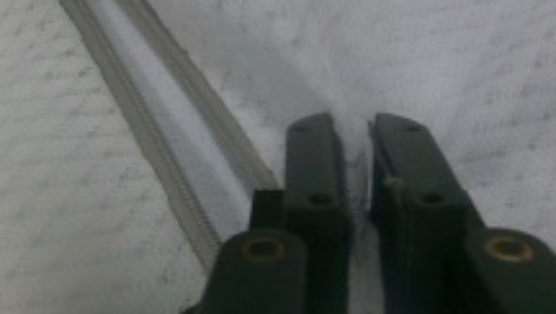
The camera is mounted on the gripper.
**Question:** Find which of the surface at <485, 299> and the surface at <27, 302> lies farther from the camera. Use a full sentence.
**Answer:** From the camera's viewpoint, the farther of the surface at <485, 299> and the surface at <27, 302> is the surface at <27, 302>.

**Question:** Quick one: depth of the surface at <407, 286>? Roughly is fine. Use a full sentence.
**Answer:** In this image, the depth of the surface at <407, 286> is roughly 8 centimeters.

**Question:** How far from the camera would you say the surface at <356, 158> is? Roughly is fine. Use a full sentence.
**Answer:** The camera sees the surface at <356, 158> at a depth of 10 centimeters.

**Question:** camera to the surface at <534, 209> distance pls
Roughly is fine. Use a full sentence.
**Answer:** The distance from the camera to the surface at <534, 209> comes out to 10 centimeters.

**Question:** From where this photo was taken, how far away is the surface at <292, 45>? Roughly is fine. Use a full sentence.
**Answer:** The range from the camera to the surface at <292, 45> is 11 centimeters.

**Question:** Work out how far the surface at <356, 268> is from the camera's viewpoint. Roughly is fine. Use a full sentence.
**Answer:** The distance between the lens and the surface at <356, 268> is 9 centimeters.

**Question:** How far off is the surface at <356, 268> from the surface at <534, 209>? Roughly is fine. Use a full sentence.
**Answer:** The segment joining the surface at <534, 209> and the surface at <356, 268> has a length of 3 centimeters.

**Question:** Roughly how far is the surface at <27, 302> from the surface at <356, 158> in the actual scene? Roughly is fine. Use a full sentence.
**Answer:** The surface at <27, 302> and the surface at <356, 158> are 7 centimeters apart.

